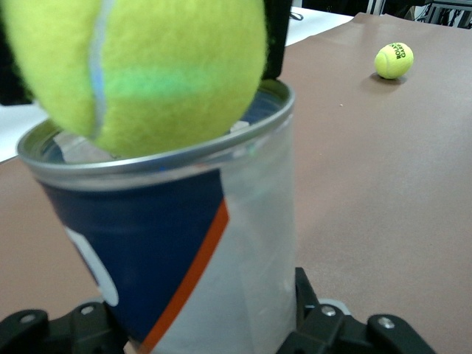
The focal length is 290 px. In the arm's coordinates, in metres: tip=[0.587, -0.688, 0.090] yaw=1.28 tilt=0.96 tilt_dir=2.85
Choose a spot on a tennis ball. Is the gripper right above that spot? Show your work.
Tennis ball: pixel (140, 77)
Spot straight below the gripper: (227, 347)
Offset right in the image ≈ -0.009 m
Offset up in the image ≈ -0.021 m, ignoring height (the point only appears above the landing spot because of the viewpoint)
Image right, in the arm's axes = (cos(yaw), sin(yaw)) = (cos(1.28), sin(1.28)) = (0.287, 0.958)
Image up, in the arm's axes = (-sin(yaw), cos(yaw)) = (-0.958, 0.287)
Move = offset right × image right + offset up × image up = -0.009 × (0.287, 0.958) + (-0.021) × (-0.958, 0.287) = (0.018, -0.015) m
New position = tip + move = (0.587, -0.688) + (0.018, -0.015) = (0.605, -0.703) m
Length of the move = √(0.018² + (-0.015)²) = 0.023 m
Lined up (within 0.02 m)? 0.023 ≥ 0.02, so no
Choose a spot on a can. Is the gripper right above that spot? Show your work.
Can: pixel (182, 234)
Spot straight below the gripper: (227, 347)
Offset right in the image ≈ -0.003 m
Offset up in the image ≈ -0.039 m, ignoring height (the point only appears above the landing spot because of the viewpoint)
Image right, in the arm's axes = (cos(yaw), sin(yaw)) = (cos(1.28), sin(1.28)) = (0.287, 0.958)
Image up, in the arm's axes = (-sin(yaw), cos(yaw)) = (-0.958, 0.287)
Move = offset right × image right + offset up × image up = -0.003 × (0.287, 0.958) + (-0.039) × (-0.958, 0.287) = (0.037, -0.014) m
New position = tip + move = (0.587, -0.688) + (0.037, -0.014) = (0.624, -0.702) m
Length of the move = √(0.037² + (-0.014)²) = 0.040 m
Lined up (within 0.02 m)? 0.040 ≥ 0.02, so no
